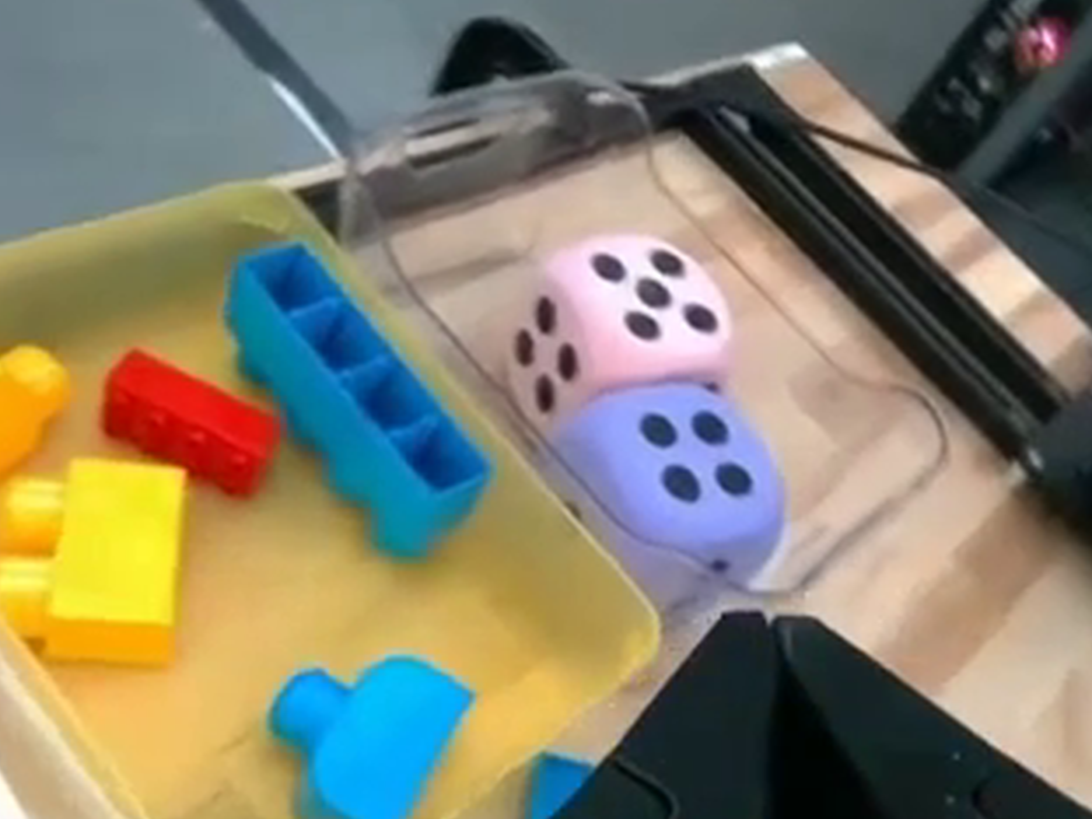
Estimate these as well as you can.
(1) If this photo were flipped left-to-right, would the yellow block seen at [85, 572] be to the right or left of the blue block seen at [404, 463]?
Solution: Right.
(2) To slide the yellow block seen at [85, 572] toward the centre of the photo, which side of it should you push on, left or right?
Solution: Left.
(3) If the red block seen at [180, 418] were pushed sideways toward the image's middle, would it go right or left?
Solution: Right.
